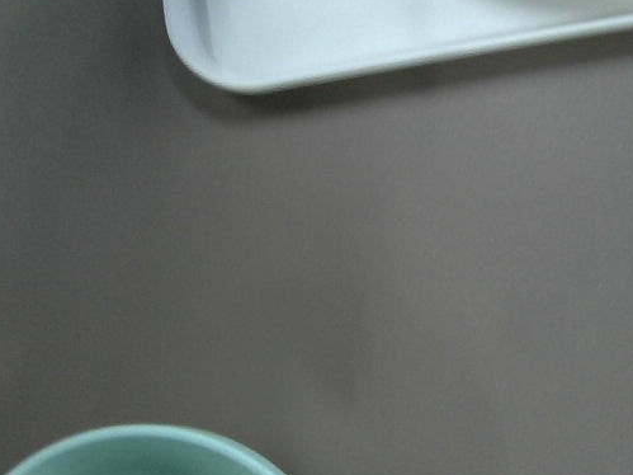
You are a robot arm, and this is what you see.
The camera is separated from the surface at (122, 362) by 23 cm.
Straight-line distance, the surface at (324, 342) to the surface at (582, 248): 10 cm.
distance from the surface at (586, 141) to the surface at (431, 97) is roughly 6 cm
The camera is separated from the surface at (22, 393) by 23 cm.
The estimated depth of the surface at (208, 200) from the camera is 23 cm.
